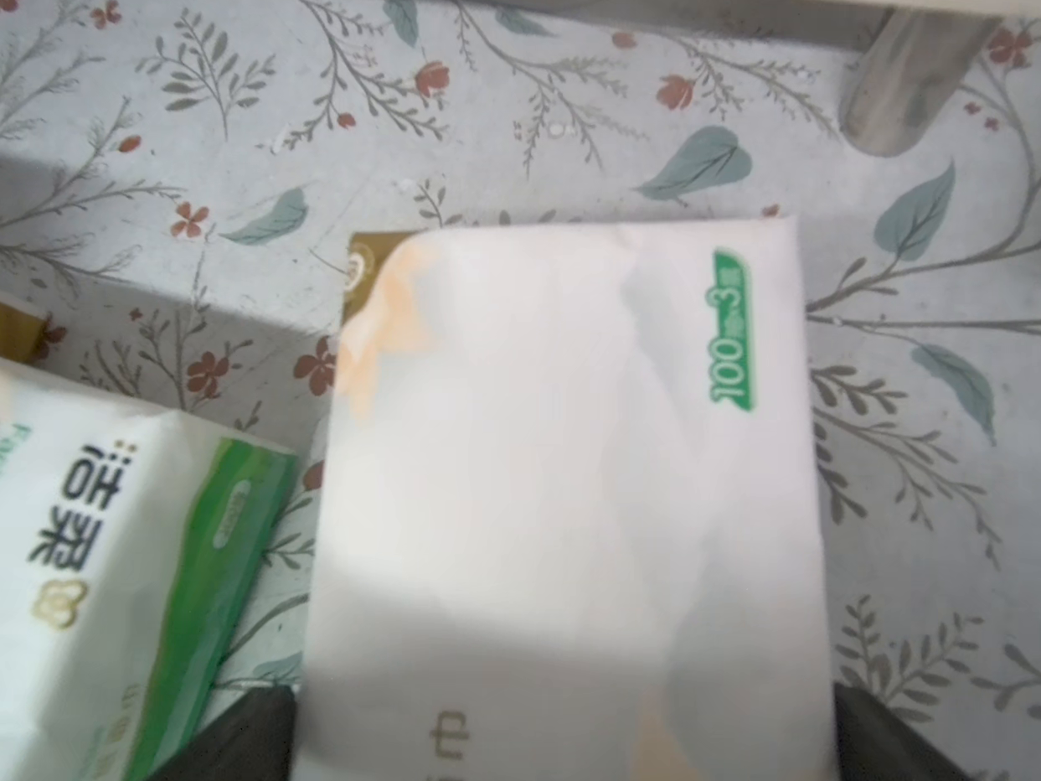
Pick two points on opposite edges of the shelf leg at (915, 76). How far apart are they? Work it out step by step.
True size: about 2.3 cm
Edge pixels: (870, 47), (949, 98)
Size in pixels = sqrt((949 - 870)^2 + (98 - 47)^2) = 94 px
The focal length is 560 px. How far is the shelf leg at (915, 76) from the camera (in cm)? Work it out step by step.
Depth = focal length * true size / size in pixels = 560 * 2.3 / 94 = 13.7 cm
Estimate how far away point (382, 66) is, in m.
0.19
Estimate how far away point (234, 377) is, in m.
0.17
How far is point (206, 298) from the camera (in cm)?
17.3
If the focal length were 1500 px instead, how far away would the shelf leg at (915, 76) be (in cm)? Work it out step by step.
Depth = focal length * true size / size in pixels = 1500 * 2.3 / 94 = 36.7 cm
